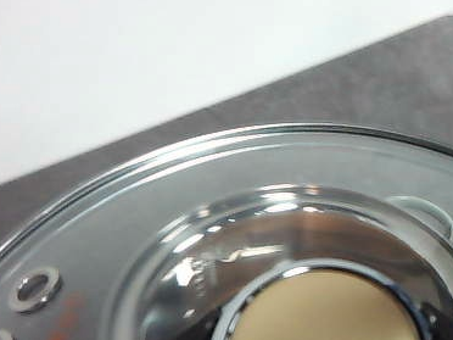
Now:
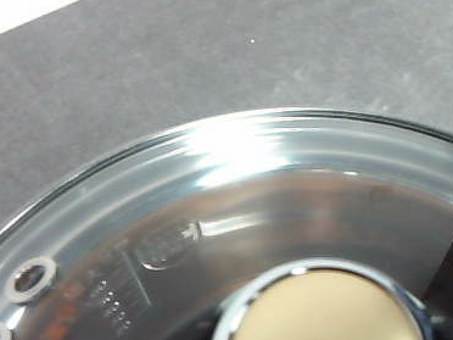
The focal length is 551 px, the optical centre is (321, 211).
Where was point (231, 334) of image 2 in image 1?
moved
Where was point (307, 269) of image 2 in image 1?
moved
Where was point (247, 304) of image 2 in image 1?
moved
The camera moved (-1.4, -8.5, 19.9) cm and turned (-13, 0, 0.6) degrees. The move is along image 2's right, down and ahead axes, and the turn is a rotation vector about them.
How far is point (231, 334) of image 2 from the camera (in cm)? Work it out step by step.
Match in image 1: it moved, so can't triangulate
Estimated depth ≈ 10.4 cm
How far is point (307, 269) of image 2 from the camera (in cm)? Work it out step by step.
Match in image 1: it moved, so can't triangulate
Estimated depth ≈ 11.0 cm
